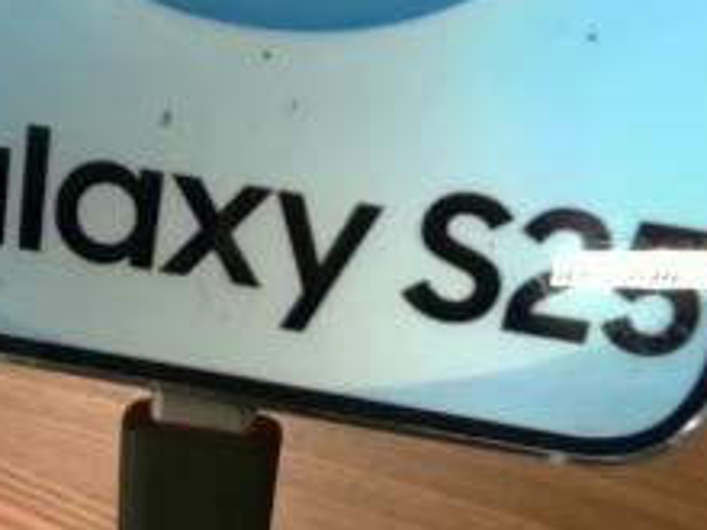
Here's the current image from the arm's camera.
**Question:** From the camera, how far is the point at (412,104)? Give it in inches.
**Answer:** The depth is 2.9 in.

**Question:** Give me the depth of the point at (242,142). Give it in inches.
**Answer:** Around 2.9 in.

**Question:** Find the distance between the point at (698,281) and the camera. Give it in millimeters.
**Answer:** About 77 mm from the camera.

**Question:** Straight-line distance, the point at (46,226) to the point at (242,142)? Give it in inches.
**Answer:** roughly 0.6 in

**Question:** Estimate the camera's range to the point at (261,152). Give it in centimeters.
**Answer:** Its depth is about 7.4 cm.

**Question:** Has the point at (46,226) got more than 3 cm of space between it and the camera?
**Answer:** Yes

